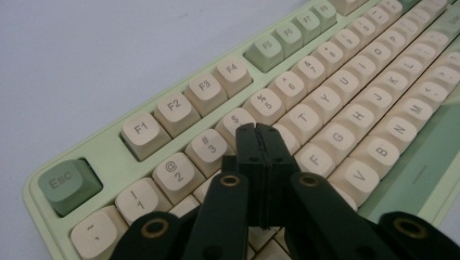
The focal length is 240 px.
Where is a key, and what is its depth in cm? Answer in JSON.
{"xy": [145, 138], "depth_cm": 10.9}
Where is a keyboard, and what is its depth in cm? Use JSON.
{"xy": [344, 77], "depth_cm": 13.7}
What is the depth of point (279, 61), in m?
0.144
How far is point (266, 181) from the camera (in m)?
0.075
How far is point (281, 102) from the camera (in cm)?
12.5
